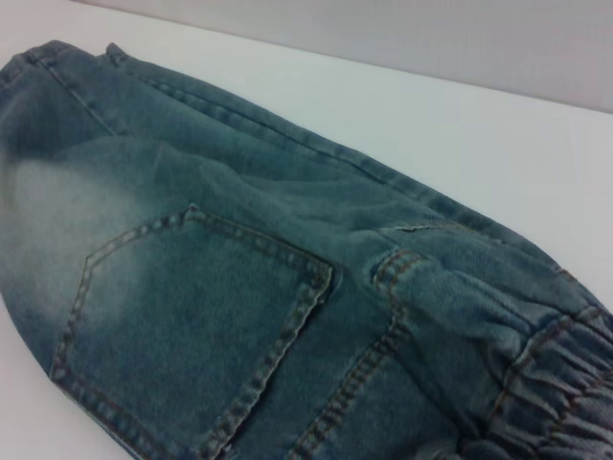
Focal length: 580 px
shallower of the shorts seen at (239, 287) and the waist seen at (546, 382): The waist.
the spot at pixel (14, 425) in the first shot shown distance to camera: 30 cm.
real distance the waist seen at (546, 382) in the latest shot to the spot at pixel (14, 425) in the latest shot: 25 cm.
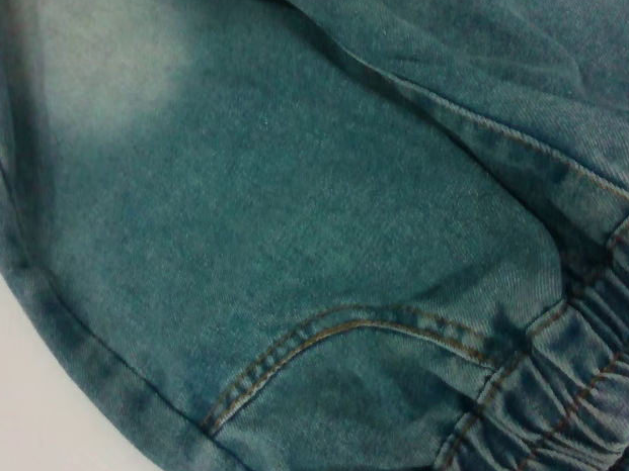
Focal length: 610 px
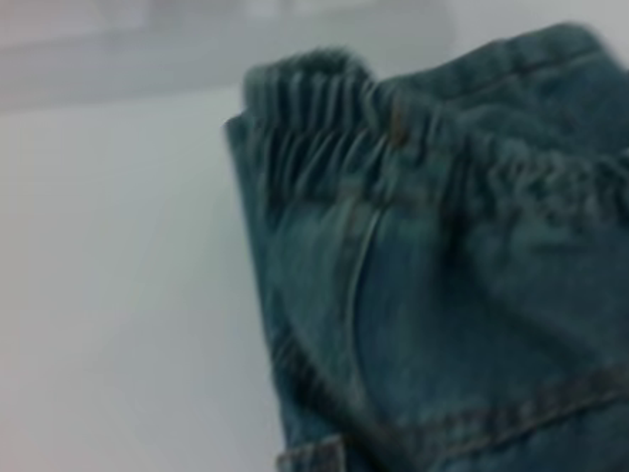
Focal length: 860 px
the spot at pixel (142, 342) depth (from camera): 34 cm.
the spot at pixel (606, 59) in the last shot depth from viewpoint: 37 cm.
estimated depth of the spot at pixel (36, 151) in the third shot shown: 42 cm.
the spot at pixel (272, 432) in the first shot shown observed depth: 26 cm.
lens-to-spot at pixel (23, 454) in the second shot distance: 27 cm.
